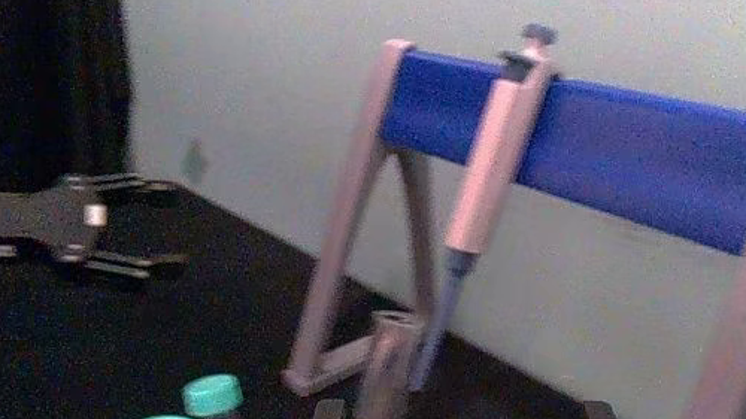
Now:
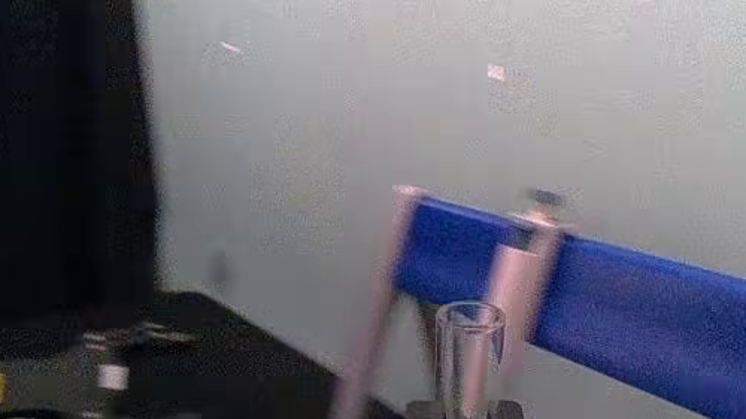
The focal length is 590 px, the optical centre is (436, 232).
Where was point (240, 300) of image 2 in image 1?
[216, 190]
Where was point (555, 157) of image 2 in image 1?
[546, 22]
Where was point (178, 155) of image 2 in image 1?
[149, 40]
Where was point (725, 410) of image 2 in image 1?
[705, 234]
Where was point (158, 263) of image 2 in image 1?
[129, 156]
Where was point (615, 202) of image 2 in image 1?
[604, 66]
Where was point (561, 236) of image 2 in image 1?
[552, 73]
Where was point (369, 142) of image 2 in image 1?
[353, 15]
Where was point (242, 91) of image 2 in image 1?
out of view
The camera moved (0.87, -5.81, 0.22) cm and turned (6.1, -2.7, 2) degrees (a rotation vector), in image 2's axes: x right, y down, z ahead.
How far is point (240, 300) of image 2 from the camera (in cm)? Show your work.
In image 1: (216, 190)
Lens distortion: small
Corrected for the turn = (216, 190) rotated by (-6.1, 2.7, -2) degrees = (247, 260)
Parallax in y = 260 − 300 = -40 px
Pixels from centre = 260 − 232 = 28 px
Depth = (focal length × move down − pixels from centre × move ahead) / parallax = (590 × (-5.81) − 28 × 0.22) / (-40) = (-3427.9 − 6.16) / (-40) = -3434.06 / (-40) = 85.9 cm
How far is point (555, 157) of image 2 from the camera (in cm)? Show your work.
In image 1: (546, 22)
Lens distortion: small
Corrected for the turn = (546, 22) rotated by (-6.1, 2.7, -2) degrees = (565, 85)
Parallax in y = 85 − 157 = -72 px
Pixels from centre = 85 − 232 = -147 px
Depth = (focal length × move down − pixels from centre × move ahead) / parallax = (590 × (-5.81) − (-147) × 0.22) / (-72) = (-3427.9 − (-32.34)) / (-72) = -3395.56 / (-72) = 47.2 cm
